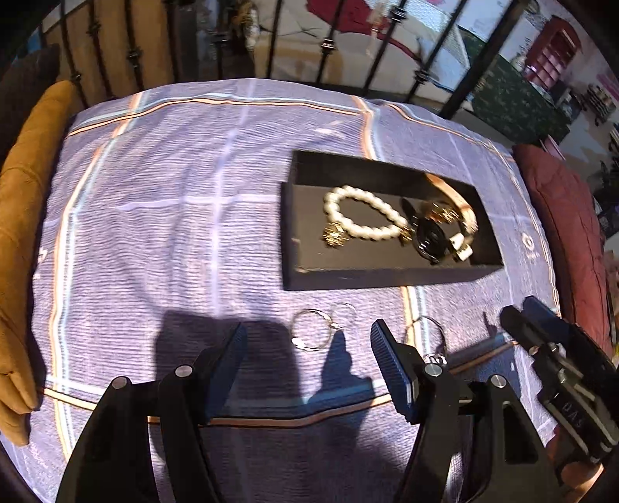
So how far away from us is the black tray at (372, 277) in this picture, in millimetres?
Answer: about 153 millimeters
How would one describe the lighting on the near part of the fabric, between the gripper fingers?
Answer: Partly darkened by cast shadows.
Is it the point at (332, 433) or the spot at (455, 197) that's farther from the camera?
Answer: the spot at (455, 197)
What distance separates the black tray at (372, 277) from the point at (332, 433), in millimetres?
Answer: about 110 millimeters
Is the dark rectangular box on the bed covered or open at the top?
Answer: The box is open at the top.
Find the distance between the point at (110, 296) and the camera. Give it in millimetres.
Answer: about 129 millimeters
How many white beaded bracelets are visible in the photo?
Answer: One white beaded bracelet.
